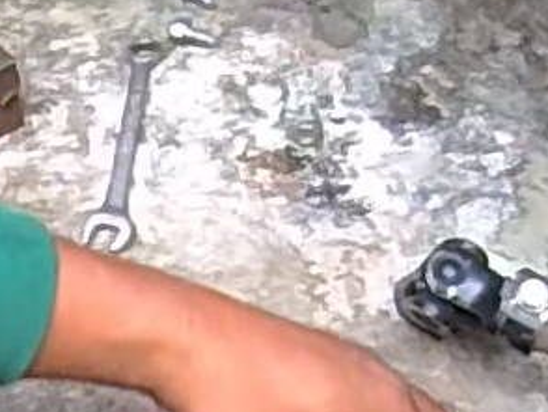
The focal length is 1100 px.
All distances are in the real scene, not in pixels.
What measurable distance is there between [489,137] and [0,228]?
37.8cm

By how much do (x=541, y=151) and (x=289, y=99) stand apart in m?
0.16

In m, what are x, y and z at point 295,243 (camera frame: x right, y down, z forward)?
(0.012, 0.021, 0.624)

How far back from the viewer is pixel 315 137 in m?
0.68

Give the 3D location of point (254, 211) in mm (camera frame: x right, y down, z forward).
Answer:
(-11, 3, 639)

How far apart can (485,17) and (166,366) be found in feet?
1.44

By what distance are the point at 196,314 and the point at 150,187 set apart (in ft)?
0.85

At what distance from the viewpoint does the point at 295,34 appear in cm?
73.7

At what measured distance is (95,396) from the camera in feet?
1.83

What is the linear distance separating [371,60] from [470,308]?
0.25 metres

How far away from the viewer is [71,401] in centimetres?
55.8

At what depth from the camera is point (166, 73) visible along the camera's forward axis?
71.2cm

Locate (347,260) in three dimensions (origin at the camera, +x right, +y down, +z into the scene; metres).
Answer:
(0.041, 0.030, 0.614)

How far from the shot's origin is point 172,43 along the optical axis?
0.73m

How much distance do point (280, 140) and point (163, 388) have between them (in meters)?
0.30

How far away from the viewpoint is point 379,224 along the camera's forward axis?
2.066 ft

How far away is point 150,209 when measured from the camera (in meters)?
0.64

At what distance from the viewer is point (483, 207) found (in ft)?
2.09
